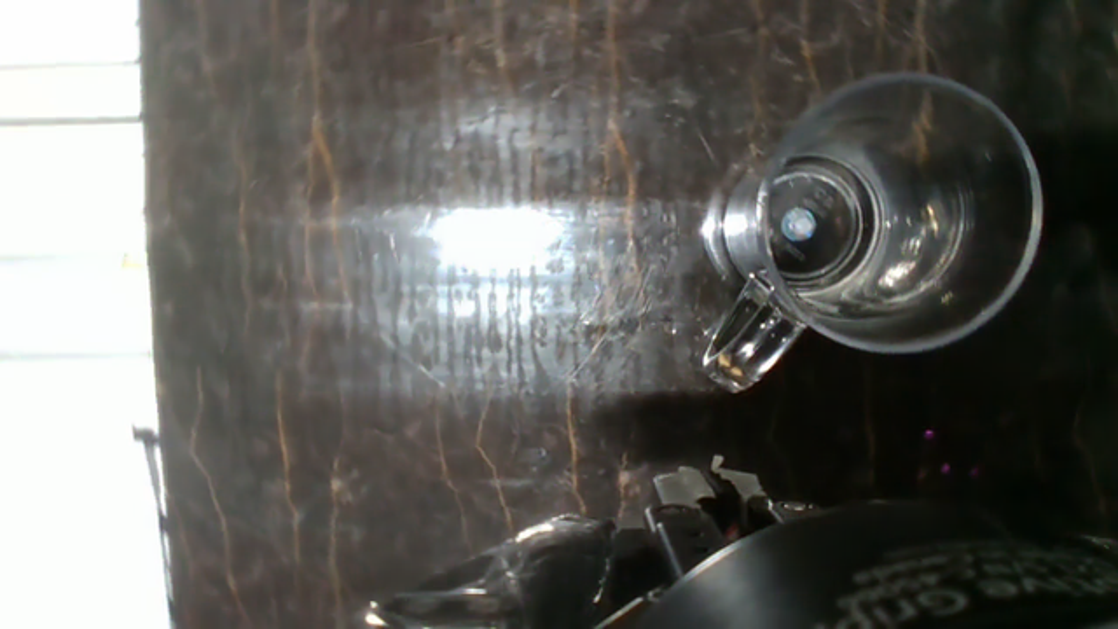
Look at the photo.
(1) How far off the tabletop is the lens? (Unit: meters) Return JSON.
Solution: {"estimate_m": 0.394}
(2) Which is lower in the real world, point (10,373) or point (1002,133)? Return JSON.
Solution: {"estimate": "point (10,373)"}
